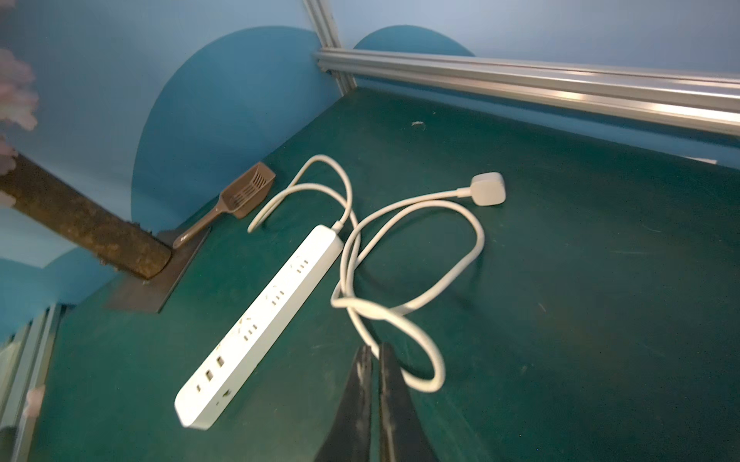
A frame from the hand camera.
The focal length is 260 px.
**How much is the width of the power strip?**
1.8 inches

